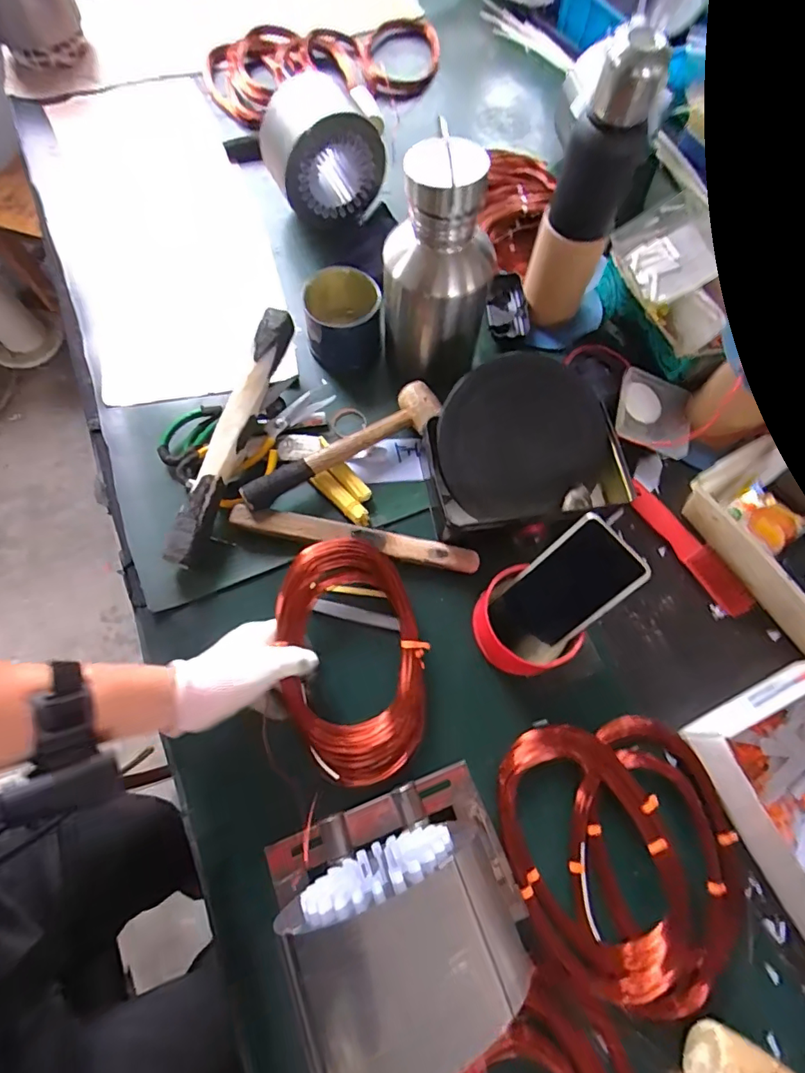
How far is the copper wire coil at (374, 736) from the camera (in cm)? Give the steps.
Edge pixels: (346, 538), (362, 788)
Physical size ≈ 25.9 cm
Size in pixels = sqrt((362 - 346)^2 + (788 - 538)^2) = 251 px
Focal length ≈ 500 px
Distance from the camera = focal length * physical size / size in pixels = 500 * 25.9 / 251 = 51.6 cm
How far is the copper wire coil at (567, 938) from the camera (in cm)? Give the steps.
Edge pixels: (531, 728), (640, 1013)
Physical size ≈ 28.3 cm
Size in pixels = sqrt((640 - 531)^2 + (1013 - 728)^2) = 305 px
Distance from the camera = focal length * physical size / size in pixels = 500 * 28.3 / 305 = 46.4 cm
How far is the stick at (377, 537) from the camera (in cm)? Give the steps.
Edge pixels: (230, 515), (480, 562)
Physical size ≈ 29.0 cm
Size in pixels = sqrt((480 - 230)^2 + (562 - 515)^2) = 254 px
Distance from the camera = focal length * physical size / size in pixels = 500 * 29.0 / 254 = 57.1 cm
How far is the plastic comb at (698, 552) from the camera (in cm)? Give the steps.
Edge pixels: (632, 479), (746, 614)
Physical size ≈ 21.1 cm
Size in pixels = sqrt((746 - 632)^2 + (614 - 479)^2) = 177 px
Distance from the camera = focal length * physical size / size in pixels = 500 * 21.1 / 177 = 59.6 cm
